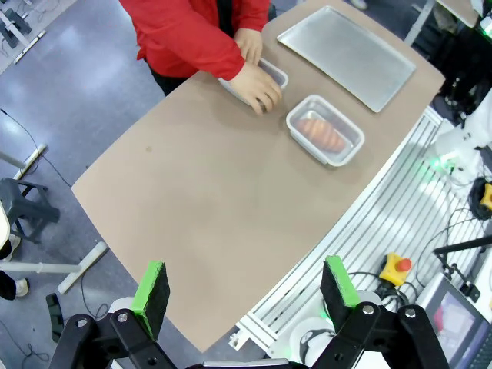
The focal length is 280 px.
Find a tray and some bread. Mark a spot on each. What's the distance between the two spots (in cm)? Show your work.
Tray: pixel (347, 51), depth ≈ 81.9 cm
Bread: pixel (318, 131), depth ≈ 71.6 cm
Offset in the image plane ≈ 34.2 cm
Depth offset = 81.9 - 71.6 = 10.3 cm
Distance = sqrt(offset in the image plane^2 + depth offset^2) = sqrt(34.2^2 + 10.3^2) = 35.7 cm
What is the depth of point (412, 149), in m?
0.871
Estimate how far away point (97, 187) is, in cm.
72.4
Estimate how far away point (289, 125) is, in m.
0.686
